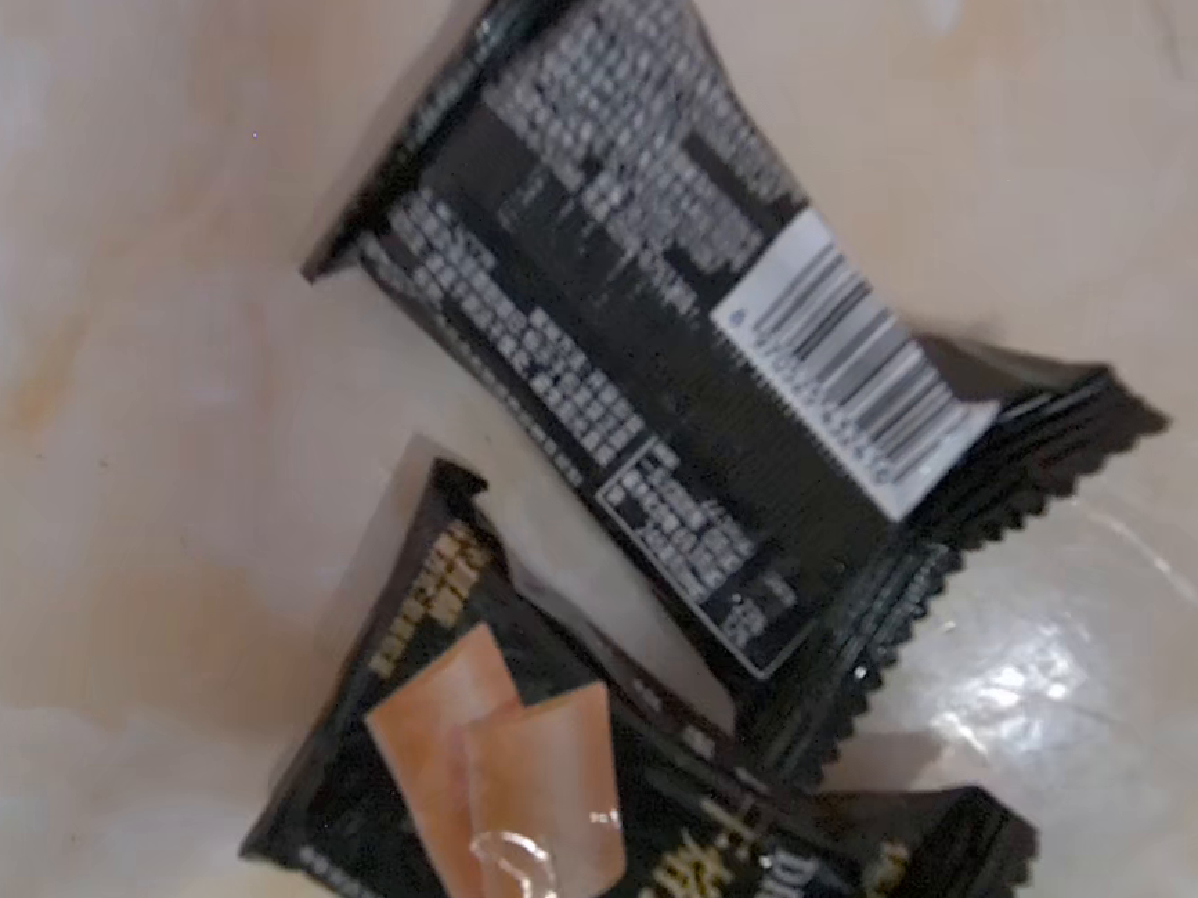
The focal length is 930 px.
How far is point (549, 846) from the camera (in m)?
0.11
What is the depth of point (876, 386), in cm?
9.3
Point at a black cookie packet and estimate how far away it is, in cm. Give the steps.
Pixel: (587, 224)
Opposite edges: (461, 45), (952, 570)
Size in pixels = √((952 − 461)² + (570 − 45)²) = 719 px
Real size ≈ 7.7 cm
Distance from the camera = focal length × real size / size in pixels = 930 × 7.7 / 719 = 10.0 cm
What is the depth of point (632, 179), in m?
0.10
